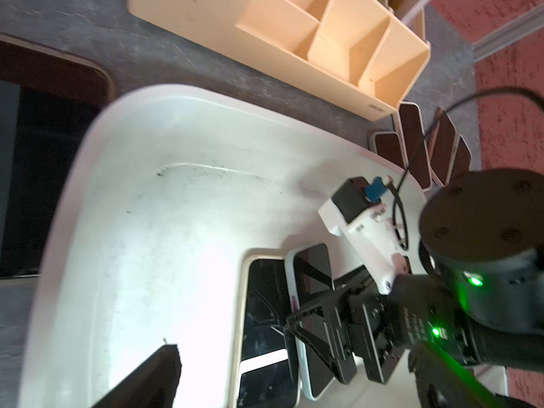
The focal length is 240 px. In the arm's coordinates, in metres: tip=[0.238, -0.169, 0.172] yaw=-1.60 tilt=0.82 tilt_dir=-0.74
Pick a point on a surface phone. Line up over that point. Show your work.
Surface phone: pixel (26, 158)
Spot straight below the gripper: (197, 292)
Gap right in the image ≈ -0.116 m
Gap up in the image ≈ 0.095 m
Image right, in the arm's axes = (cos(yaw), sin(yaw)) = (cos(-1.60), sin(-1.60)) = (-0.029, -1.000)
Image up, in the arm's axes = (-sin(yaw), cos(yaw)) = (1.000, -0.029)
Move = gap right * image right + gap up * image up = -0.116 * (-0.029, -1.000) + 0.095 * (1.000, -0.029) = (0.098, 0.113) m
New position = tip + move = (0.238, -0.169) + (0.098, 0.113) = (0.336, -0.056) m
Distance to move = sqrt(0.098^2 + 0.113^2) = 0.150 m
Lined up before moving (within 0.02 m)? 0.150 >= 0.02, so no
